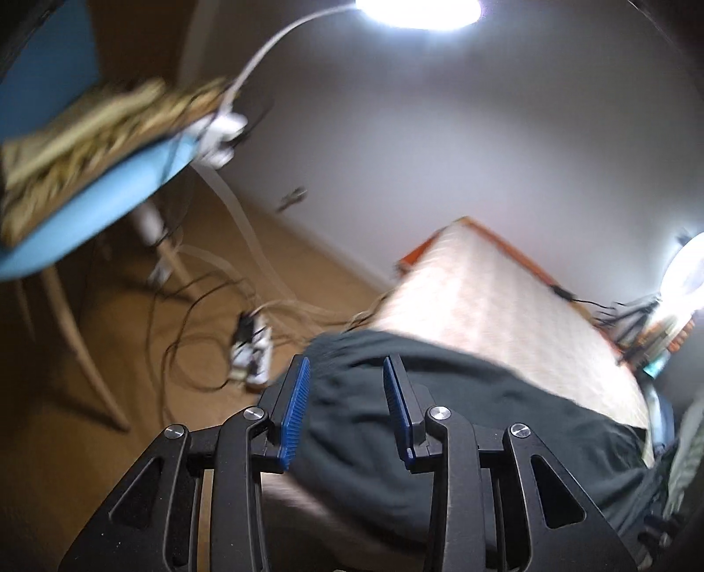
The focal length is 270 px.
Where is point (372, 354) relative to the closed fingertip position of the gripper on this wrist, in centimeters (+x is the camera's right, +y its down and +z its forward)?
(2.0, 1.4, 7.6)

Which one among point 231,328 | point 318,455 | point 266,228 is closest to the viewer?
point 318,455

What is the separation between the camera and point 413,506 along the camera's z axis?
0.14 meters

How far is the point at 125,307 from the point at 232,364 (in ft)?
1.03

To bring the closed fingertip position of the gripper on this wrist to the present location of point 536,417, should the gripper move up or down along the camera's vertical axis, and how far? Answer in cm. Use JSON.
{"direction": "down", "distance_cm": 10.2}

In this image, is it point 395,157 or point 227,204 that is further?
point 227,204

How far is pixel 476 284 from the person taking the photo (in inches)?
14.12

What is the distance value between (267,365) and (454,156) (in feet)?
1.90

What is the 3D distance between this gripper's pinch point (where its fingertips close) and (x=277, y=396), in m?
0.05

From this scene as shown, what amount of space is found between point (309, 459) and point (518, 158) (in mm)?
618

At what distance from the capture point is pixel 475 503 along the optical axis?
3.8 cm

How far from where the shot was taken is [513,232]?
0.52 meters

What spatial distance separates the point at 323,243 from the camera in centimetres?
81.8

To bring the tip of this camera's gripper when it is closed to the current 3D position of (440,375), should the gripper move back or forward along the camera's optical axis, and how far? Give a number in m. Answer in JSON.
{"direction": "forward", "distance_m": 0.088}

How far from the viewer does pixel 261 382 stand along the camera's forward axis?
1.469 ft

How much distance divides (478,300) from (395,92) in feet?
1.64

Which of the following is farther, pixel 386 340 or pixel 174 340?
pixel 174 340

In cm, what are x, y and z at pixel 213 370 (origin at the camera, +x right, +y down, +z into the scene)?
(-26.7, 15.6, 47.2)

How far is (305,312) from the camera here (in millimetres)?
646

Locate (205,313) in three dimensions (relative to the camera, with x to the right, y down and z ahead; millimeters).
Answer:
(-320, 49, 546)

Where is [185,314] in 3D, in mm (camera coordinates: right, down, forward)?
(-364, 51, 526)

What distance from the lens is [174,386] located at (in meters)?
0.42

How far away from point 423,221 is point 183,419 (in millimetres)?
678

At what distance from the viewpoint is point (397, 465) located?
16.1 centimetres

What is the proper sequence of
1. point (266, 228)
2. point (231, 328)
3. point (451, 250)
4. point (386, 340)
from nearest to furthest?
point (386, 340)
point (451, 250)
point (231, 328)
point (266, 228)

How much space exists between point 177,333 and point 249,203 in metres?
0.56

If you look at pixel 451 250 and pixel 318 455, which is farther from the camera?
pixel 451 250
